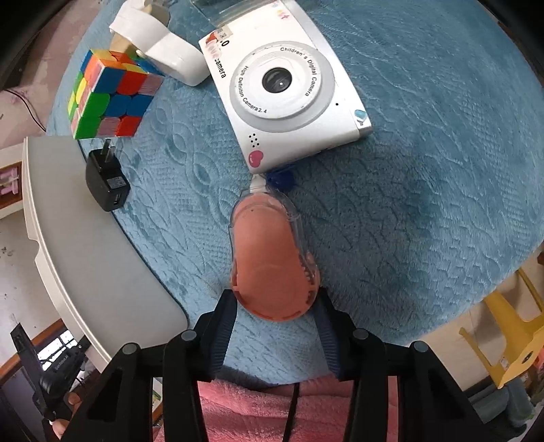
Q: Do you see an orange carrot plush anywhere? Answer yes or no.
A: No.
